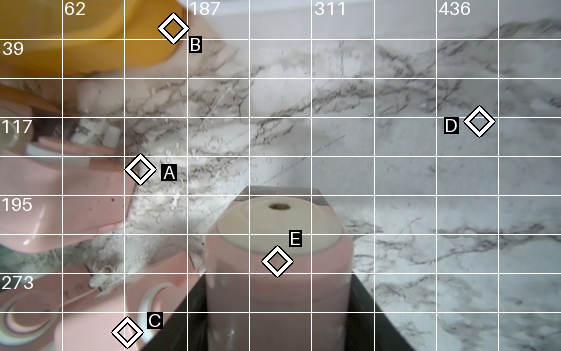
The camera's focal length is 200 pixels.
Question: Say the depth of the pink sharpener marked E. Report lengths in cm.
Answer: 5.8 centimetres.

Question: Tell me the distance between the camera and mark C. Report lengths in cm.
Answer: Depth: 12.4 centimetres.

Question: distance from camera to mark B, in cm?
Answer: 18.6 centimetres from the camera.

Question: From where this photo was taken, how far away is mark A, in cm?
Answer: Estimated at 21.4 centimetres.

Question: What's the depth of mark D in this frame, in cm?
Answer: Close to 17.1 centimetres.

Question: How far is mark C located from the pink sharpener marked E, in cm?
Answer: Approximately 13.5 centimetres.

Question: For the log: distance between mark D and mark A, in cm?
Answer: Around 33.1 centimetres, point to point.

